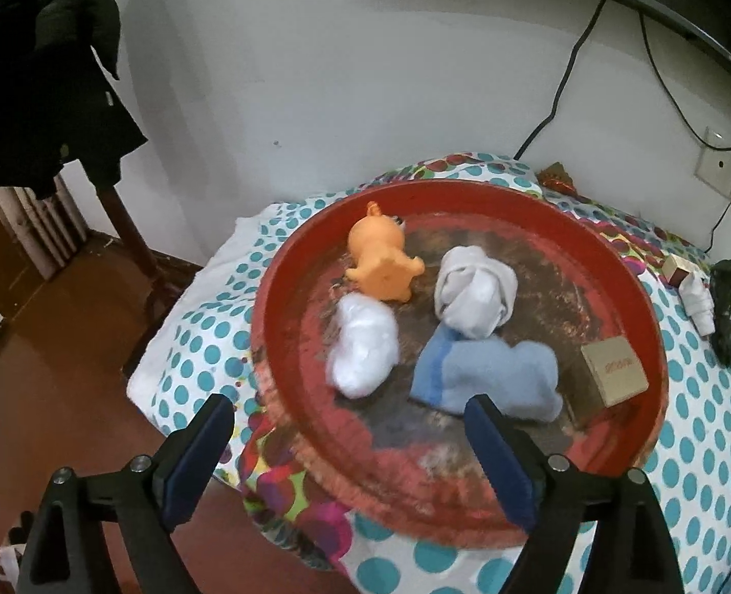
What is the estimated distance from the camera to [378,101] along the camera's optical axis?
1.401 ft

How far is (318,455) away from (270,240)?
0.493 m

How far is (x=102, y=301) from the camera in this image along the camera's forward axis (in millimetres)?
1173

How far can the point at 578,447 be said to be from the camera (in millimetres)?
157

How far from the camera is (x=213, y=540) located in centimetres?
55.4

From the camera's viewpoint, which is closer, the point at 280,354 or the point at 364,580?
the point at 364,580

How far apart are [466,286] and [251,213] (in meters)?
0.698

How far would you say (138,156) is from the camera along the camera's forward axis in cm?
77.4

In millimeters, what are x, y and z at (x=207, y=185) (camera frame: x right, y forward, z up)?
(-422, 742, 309)

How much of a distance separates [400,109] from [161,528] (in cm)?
52.1

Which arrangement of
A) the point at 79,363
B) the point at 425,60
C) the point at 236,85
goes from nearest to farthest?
the point at 425,60, the point at 236,85, the point at 79,363

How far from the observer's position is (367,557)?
12.8 centimetres

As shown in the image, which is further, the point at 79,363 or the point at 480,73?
the point at 79,363

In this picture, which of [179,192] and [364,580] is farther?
[179,192]

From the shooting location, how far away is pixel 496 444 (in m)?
0.081

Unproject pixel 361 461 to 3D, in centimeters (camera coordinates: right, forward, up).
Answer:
(-0.1, 16.8, -9.7)

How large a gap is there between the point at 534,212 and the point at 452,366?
21.8 cm

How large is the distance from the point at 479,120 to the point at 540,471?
458 mm

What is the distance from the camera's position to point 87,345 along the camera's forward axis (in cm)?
99.9

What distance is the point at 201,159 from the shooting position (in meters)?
0.678

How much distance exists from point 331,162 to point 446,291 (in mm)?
439

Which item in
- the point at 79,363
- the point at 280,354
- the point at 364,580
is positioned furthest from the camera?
the point at 79,363

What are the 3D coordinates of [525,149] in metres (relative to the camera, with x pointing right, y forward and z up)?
(0.235, 0.380, 0.216)
